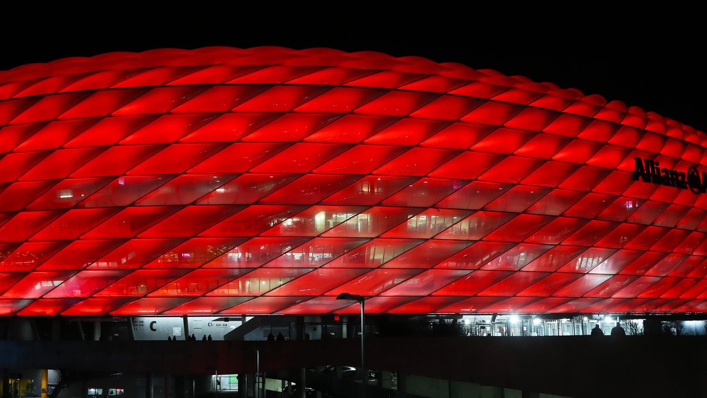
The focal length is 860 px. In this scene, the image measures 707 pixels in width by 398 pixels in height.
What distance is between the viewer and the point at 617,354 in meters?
21.9

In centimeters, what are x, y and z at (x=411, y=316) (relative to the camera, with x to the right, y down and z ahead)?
(315, 641, 4720)

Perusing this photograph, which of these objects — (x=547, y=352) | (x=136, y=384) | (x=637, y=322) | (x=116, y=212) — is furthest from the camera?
(x=136, y=384)

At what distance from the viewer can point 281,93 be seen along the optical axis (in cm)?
4045

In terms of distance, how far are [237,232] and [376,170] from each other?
722cm

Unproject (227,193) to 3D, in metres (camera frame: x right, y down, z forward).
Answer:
(-5.87, -0.26, 39.88)

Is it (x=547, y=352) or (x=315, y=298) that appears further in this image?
(x=315, y=298)

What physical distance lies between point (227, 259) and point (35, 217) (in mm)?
9483

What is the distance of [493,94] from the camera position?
44003 millimetres

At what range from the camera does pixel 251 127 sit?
40063mm

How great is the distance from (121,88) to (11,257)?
33.3ft

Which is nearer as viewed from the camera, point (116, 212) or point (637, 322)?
point (116, 212)

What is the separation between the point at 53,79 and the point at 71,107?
2.22m

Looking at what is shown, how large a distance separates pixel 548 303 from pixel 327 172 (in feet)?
52.3

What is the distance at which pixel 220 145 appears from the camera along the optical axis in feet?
131

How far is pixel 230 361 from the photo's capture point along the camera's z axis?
4134cm

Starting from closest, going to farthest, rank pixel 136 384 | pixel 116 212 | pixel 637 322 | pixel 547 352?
pixel 547 352 → pixel 116 212 → pixel 637 322 → pixel 136 384

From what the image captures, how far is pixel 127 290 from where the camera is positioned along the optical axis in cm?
4174

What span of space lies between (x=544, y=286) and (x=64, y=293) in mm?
25243

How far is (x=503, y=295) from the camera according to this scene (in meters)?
46.7

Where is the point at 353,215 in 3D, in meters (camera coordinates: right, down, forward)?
(0.00, 0.79, 41.35)

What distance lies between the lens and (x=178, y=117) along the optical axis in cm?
3965

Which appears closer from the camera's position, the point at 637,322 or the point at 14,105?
the point at 14,105
